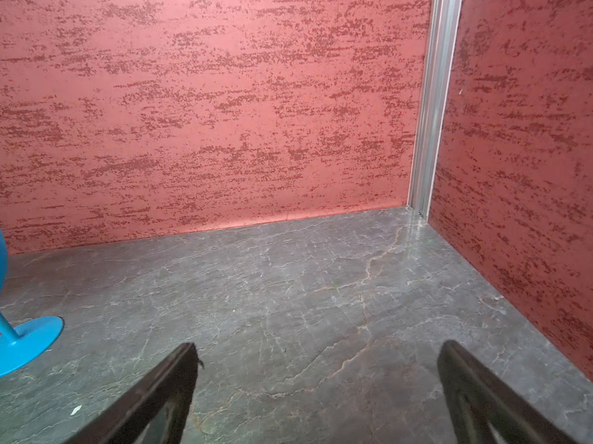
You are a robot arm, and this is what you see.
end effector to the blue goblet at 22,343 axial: 5.0 inches.
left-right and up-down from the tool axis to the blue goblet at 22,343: Left by 13.0 inches and down by 6.2 inches.
